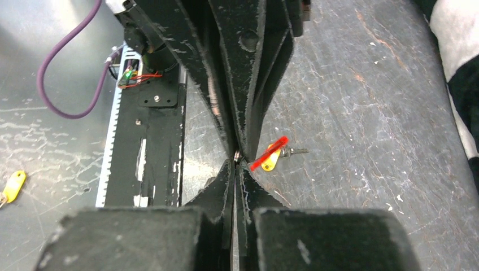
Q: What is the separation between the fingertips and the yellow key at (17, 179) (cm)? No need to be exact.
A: The gap is 42 cm.
